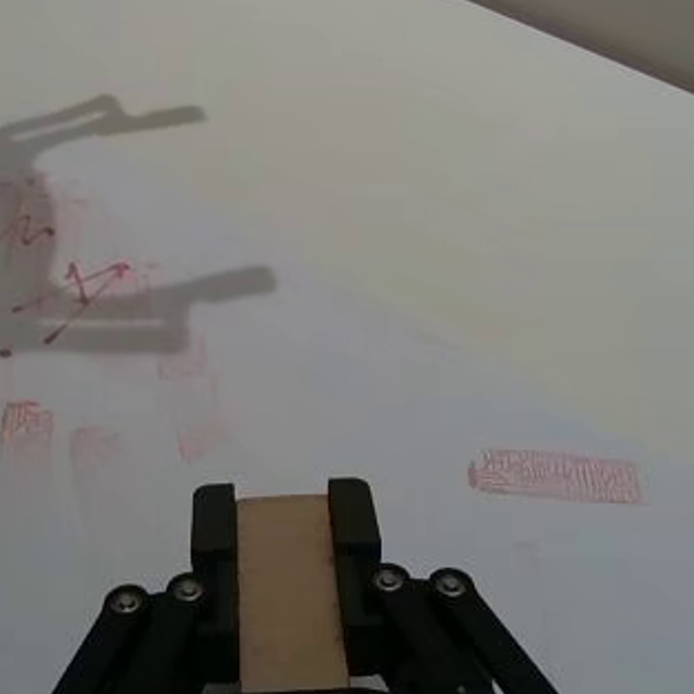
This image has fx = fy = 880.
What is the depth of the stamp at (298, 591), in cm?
14.8
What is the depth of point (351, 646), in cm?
14.1
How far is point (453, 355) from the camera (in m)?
0.220
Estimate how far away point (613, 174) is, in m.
0.260
